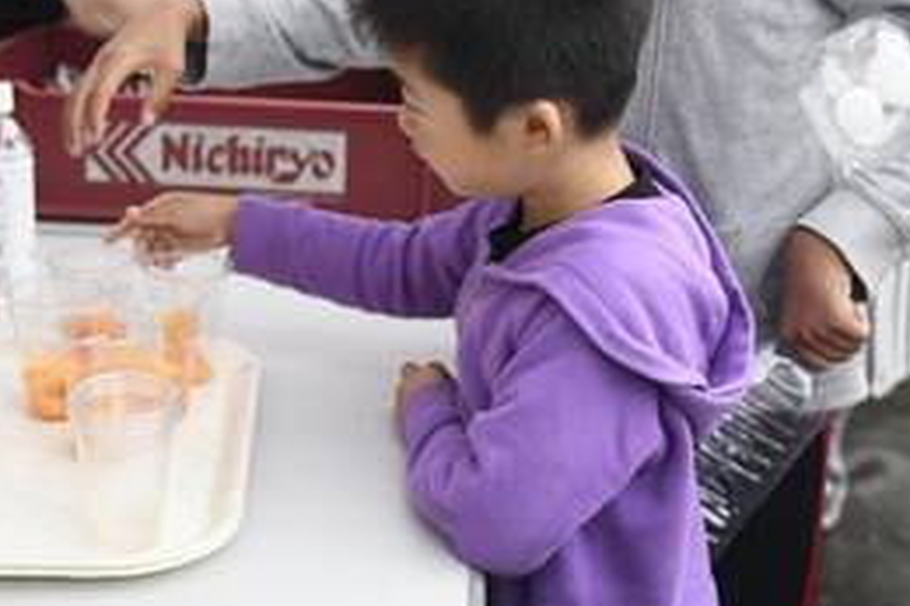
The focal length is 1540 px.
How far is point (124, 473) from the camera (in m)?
1.263
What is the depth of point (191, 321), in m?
1.584
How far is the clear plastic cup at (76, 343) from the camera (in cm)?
159.8
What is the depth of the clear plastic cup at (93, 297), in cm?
165.8
